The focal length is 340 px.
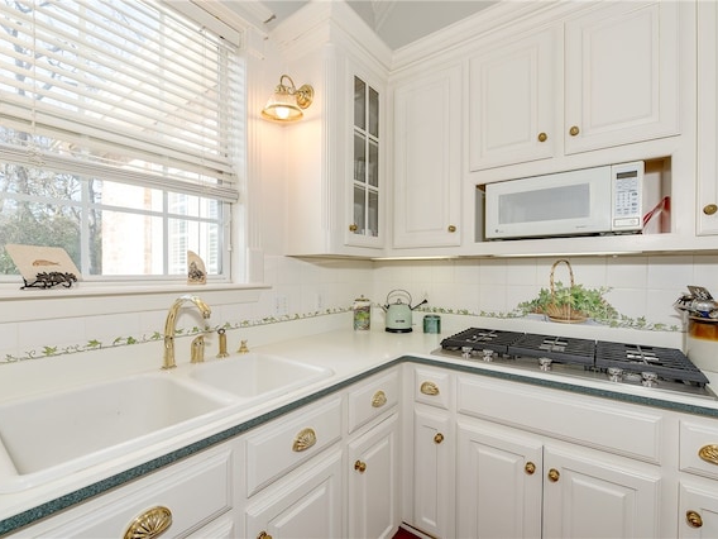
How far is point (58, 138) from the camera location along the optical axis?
1151mm

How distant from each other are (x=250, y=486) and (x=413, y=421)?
2.74ft

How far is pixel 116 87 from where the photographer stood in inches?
52.0

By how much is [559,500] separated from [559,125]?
4.86ft

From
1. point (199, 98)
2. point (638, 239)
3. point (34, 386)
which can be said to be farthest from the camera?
point (199, 98)

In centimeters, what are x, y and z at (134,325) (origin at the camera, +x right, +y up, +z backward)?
(-80, -20, -126)

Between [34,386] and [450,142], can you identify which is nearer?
[34,386]

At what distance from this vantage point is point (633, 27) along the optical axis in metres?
1.30

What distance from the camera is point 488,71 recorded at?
163cm

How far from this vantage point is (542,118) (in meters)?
1.49

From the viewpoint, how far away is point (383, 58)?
187 centimetres

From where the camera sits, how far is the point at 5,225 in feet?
3.62

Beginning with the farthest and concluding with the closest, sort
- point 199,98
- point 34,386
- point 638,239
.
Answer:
point 199,98, point 638,239, point 34,386

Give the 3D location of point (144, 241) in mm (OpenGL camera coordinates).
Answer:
(-863, 116, -1421)

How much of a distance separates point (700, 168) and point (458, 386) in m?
1.19

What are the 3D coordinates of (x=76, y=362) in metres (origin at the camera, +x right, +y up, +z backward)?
(-0.90, -0.30, -1.14)

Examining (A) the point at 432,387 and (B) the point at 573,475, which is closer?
(B) the point at 573,475

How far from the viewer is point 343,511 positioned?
1.24 m

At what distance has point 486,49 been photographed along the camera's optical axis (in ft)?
5.37

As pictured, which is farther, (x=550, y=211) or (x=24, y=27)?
(x=550, y=211)

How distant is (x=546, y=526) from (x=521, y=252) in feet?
3.53

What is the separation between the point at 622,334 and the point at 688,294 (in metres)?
0.30

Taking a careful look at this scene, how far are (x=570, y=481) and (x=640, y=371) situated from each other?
0.46m
